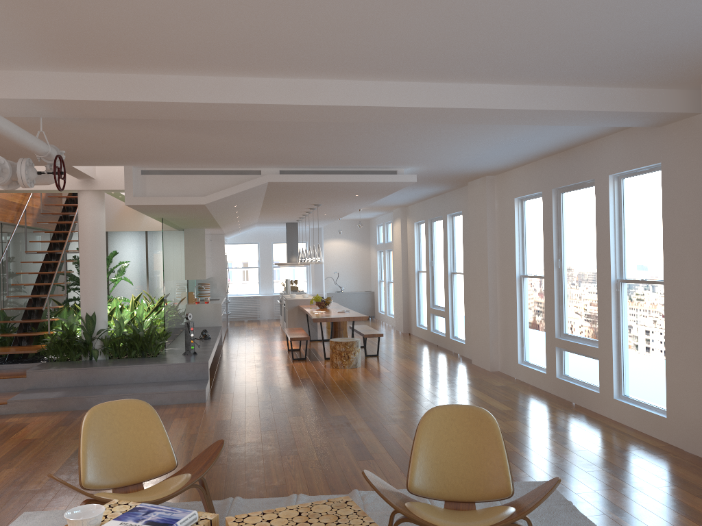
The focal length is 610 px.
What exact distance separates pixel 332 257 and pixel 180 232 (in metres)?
6.18

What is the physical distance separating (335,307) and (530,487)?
761 centimetres

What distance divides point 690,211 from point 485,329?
13.4ft

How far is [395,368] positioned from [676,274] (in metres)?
4.60

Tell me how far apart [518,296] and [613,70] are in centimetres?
417

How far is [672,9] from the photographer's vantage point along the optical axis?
3.05 meters

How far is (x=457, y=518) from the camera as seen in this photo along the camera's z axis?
9.33 ft

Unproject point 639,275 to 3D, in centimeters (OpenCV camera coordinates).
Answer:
(263, 12, 553)

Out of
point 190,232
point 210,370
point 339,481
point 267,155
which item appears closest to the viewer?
point 339,481

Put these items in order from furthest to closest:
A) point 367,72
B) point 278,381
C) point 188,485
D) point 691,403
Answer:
1. point 278,381
2. point 691,403
3. point 367,72
4. point 188,485

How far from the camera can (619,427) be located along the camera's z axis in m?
5.55

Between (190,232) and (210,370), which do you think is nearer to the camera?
(210,370)

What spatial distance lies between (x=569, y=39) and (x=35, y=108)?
11.1 feet

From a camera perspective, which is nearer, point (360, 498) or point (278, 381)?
point (360, 498)

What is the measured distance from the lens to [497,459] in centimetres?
324

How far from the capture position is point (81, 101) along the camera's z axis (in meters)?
3.85

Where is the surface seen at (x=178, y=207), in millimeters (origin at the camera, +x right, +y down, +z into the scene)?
(-2086, -668, 7357)

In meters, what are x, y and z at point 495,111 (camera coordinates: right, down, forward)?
(1.05, -1.09, 4.39)

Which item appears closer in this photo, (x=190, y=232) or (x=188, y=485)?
(x=188, y=485)

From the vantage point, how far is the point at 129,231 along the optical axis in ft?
39.8

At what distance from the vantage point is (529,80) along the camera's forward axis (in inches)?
166

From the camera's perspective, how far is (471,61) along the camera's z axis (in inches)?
149

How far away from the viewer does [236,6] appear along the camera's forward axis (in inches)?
114
